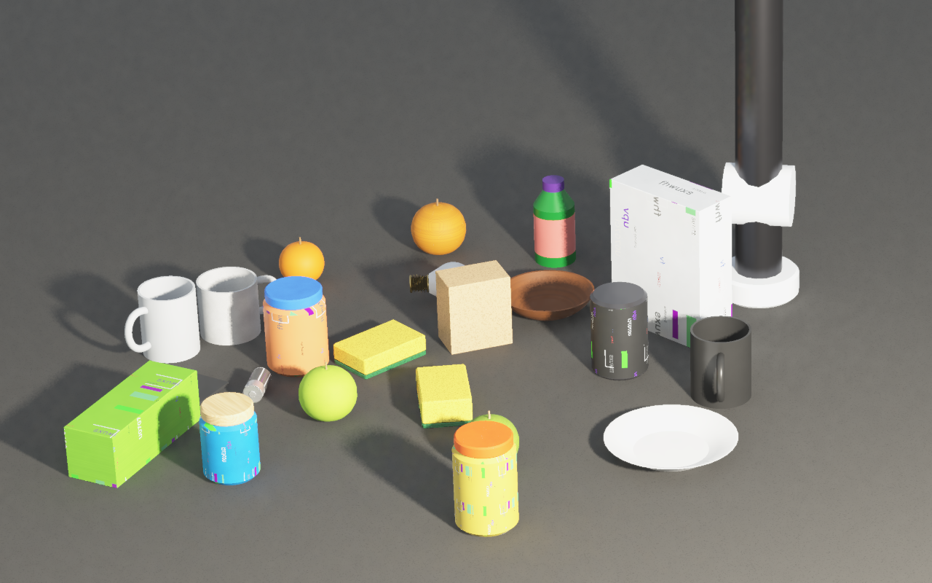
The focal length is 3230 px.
Relative to the camera, the mug at [229, 304] sits at a depth of 14 feet.
The range from the camera to the can at [619, 331] is 14 feet.
From the lens, the box at [132, 423] is about 13 feet away.
Seen from the camera, the point at [882, 243] lies at a depth of 15 feet.
The distance of the box at [132, 423] from the mug at [229, 304] is about 1 foot.
